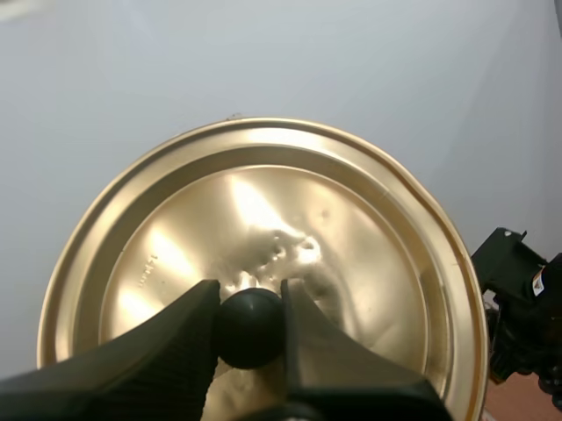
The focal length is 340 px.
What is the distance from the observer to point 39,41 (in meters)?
0.343

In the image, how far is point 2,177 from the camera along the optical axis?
349 millimetres

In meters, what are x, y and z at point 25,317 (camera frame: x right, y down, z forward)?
(-0.295, 0.122, 0.381)

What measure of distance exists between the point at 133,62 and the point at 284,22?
0.610 feet

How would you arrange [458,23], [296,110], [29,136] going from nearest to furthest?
[29,136]
[296,110]
[458,23]

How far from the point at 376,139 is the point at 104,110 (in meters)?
0.348

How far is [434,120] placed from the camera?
1.693 feet

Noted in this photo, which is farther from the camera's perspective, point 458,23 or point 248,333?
point 458,23

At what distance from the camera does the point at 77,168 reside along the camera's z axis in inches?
14.57

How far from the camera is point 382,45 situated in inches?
18.33

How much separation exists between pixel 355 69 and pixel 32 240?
0.441 m

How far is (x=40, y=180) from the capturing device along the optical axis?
0.361 meters

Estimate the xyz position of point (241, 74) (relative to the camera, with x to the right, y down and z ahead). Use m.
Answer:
(-0.056, -0.163, 0.410)

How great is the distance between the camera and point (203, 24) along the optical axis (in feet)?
1.270

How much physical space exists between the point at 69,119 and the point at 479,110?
57.1cm

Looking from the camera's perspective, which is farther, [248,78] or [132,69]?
[248,78]

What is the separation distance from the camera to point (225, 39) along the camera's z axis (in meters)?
0.398
